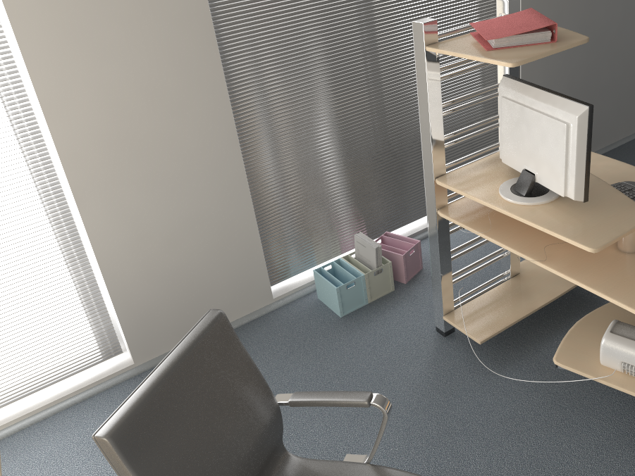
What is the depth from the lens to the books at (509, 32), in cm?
242.8
